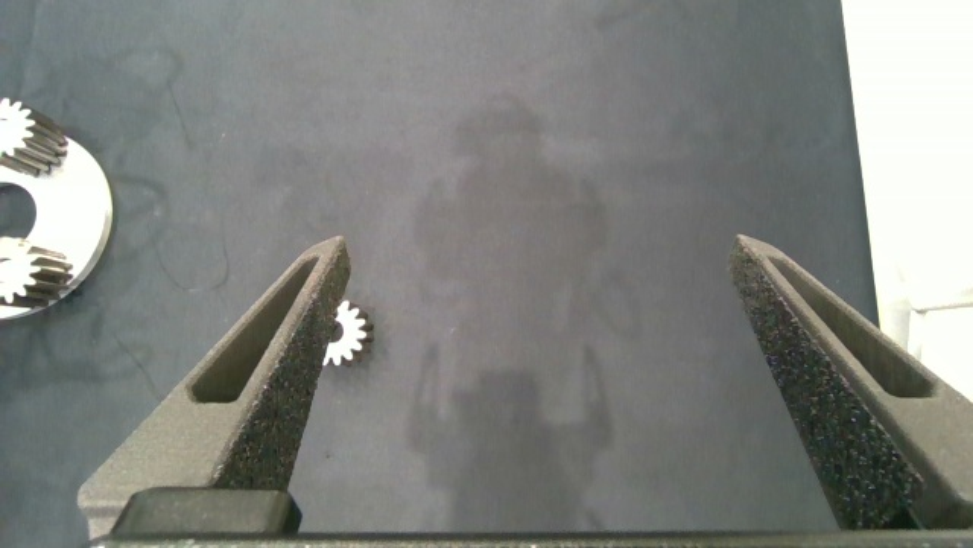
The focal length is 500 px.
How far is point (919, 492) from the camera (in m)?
0.067
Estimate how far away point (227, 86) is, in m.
0.365
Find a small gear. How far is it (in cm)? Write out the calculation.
Pixel: (32, 136)
Edges: (34, 111), (34, 175)
Size in the image = 175 - 111 = 64 px
True size ≈ 4.2 cm
Distance from the camera = focal length × true size / size in the image = 500 × 4.2 / 64 = 32.8 cm
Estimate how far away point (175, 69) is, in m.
0.366
